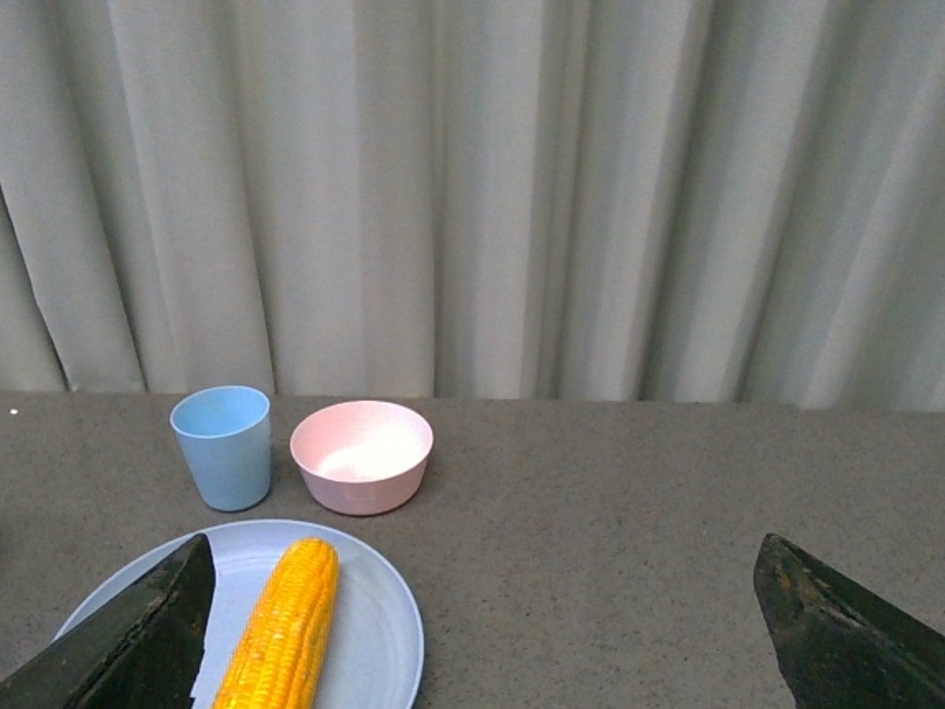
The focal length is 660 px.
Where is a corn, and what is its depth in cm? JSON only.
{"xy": [261, 708], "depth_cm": 33.2}
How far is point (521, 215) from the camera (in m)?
0.608
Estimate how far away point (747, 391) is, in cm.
71.8
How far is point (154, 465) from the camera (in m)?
0.601
